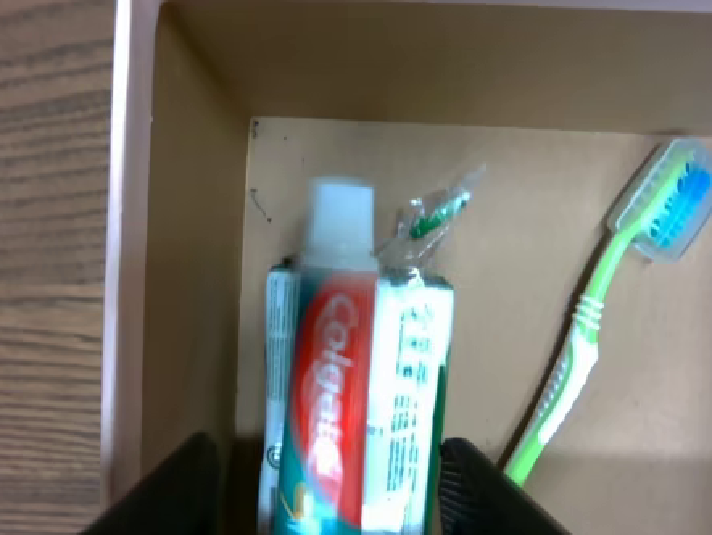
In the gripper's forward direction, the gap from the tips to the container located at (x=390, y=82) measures 7.8 centimeters.
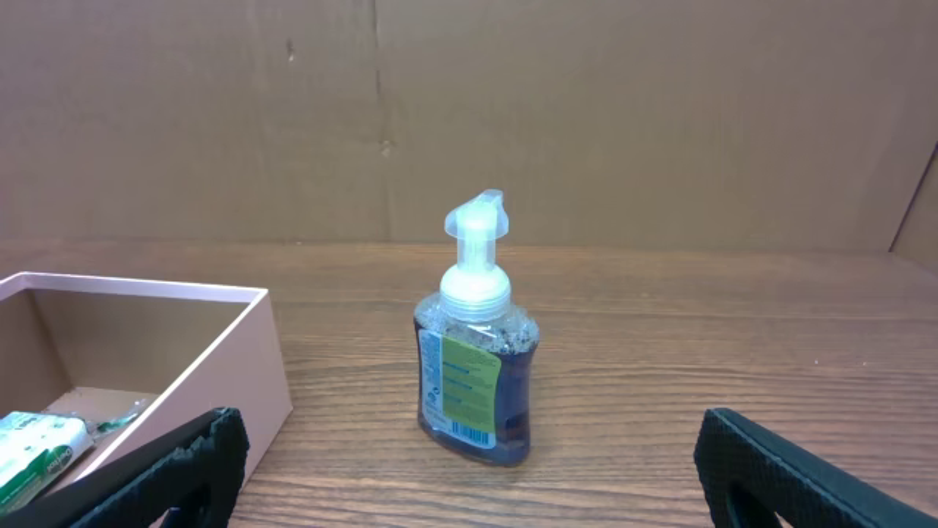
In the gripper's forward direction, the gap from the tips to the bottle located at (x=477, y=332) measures 16.3 centimeters.
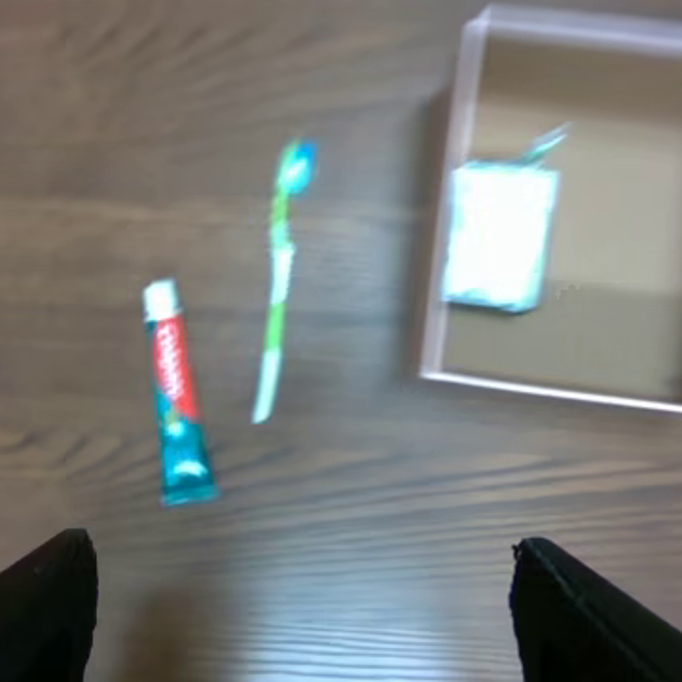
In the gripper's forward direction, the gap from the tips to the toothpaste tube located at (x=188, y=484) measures 25.2 centimeters.
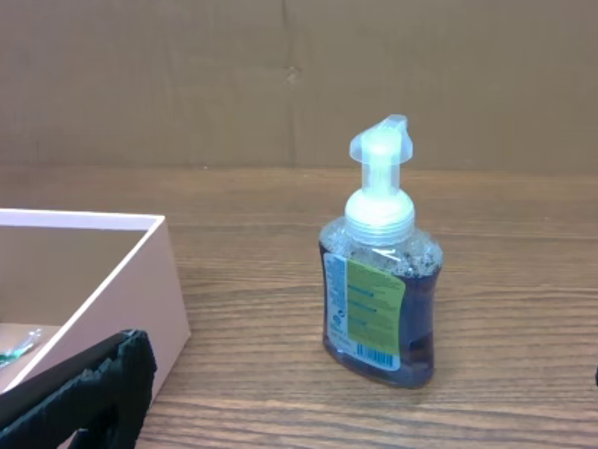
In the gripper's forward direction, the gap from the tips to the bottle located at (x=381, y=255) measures 16.3 centimeters.
